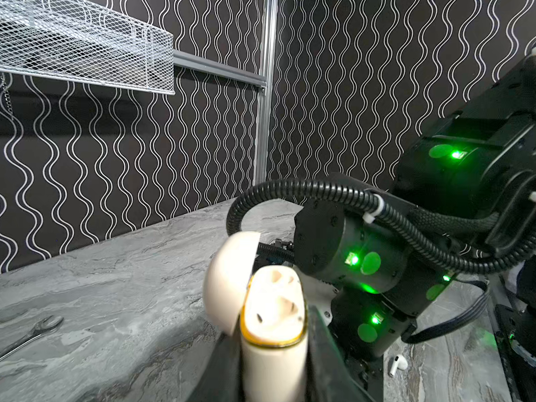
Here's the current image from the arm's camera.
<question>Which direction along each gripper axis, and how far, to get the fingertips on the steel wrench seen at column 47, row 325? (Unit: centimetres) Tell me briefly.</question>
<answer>It's 31.1 cm left, 20.6 cm down and 14.2 cm forward.</answer>
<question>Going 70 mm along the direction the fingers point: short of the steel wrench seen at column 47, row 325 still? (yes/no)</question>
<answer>yes</answer>
